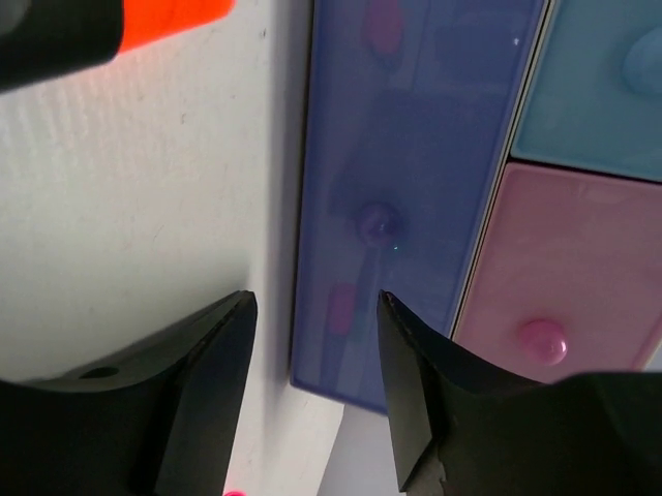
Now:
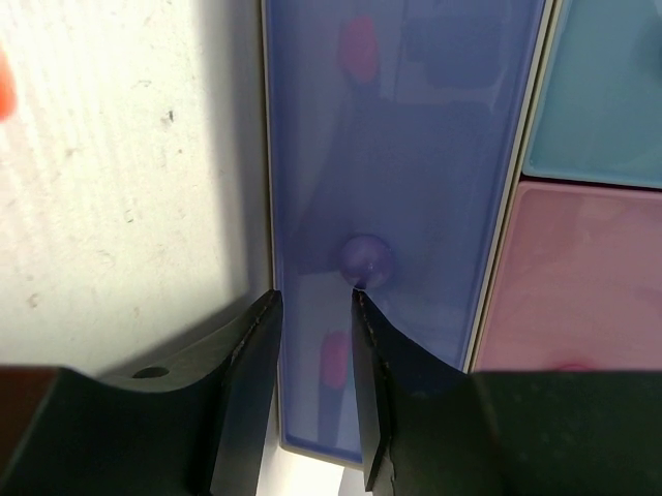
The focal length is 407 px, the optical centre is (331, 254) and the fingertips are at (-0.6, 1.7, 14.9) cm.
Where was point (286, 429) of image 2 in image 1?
[295, 368]
